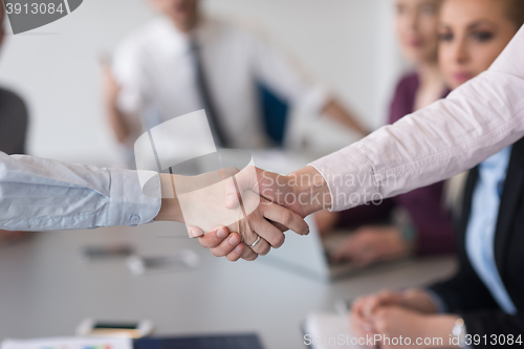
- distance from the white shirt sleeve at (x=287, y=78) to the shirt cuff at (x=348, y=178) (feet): 4.9
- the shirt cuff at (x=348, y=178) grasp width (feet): 0.3
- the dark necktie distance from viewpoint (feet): 8.5
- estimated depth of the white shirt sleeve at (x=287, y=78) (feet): 8.8
